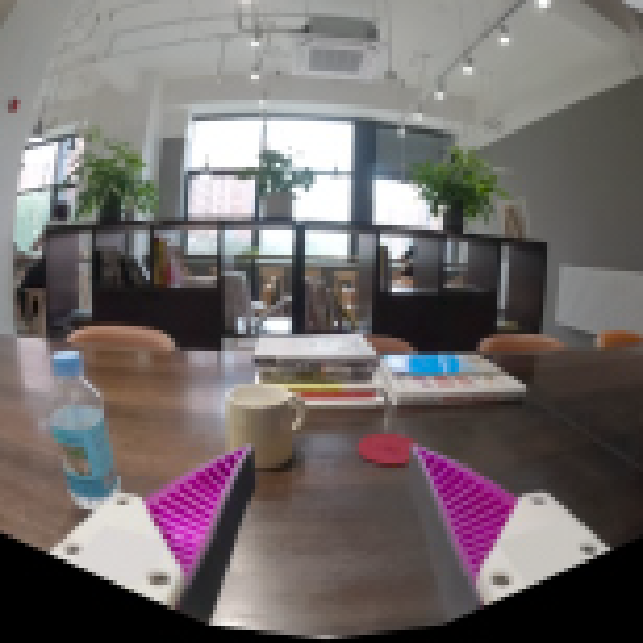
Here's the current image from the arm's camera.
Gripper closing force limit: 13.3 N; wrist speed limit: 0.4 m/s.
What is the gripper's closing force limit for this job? The closing force limit is 13.3 N.
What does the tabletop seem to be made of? It seems to be made of wood.
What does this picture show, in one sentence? A two-fingered gripper reaches over a table holding a bottle, a mug, a round coaster and some books, with a shelf, potted plants and windows behind.
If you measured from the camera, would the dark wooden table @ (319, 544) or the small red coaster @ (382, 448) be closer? dark wooden table
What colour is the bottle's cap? Light blue
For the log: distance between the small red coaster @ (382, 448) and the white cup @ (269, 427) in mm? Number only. 166
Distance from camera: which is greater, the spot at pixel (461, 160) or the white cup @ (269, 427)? spot at pixel (461, 160)
